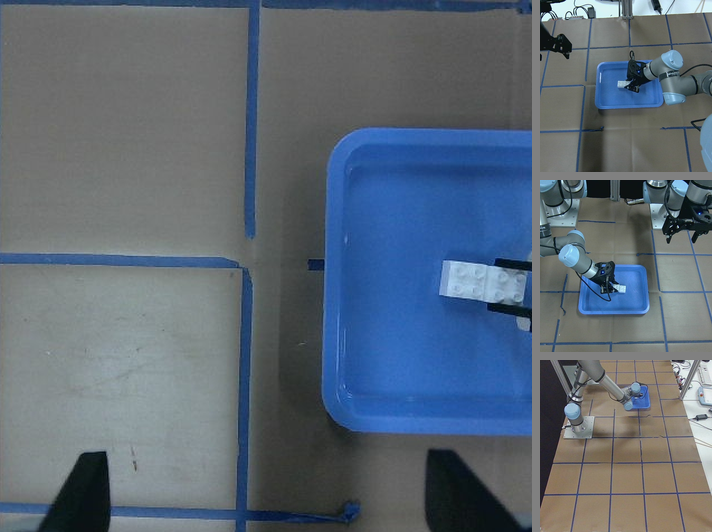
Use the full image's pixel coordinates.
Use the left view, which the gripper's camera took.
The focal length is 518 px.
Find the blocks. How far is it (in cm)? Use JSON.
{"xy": [474, 279], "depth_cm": 45.9}
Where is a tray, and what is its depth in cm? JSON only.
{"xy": [407, 380], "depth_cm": 48.4}
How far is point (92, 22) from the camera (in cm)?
48.2
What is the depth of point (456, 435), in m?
0.487
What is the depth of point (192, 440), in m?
0.493
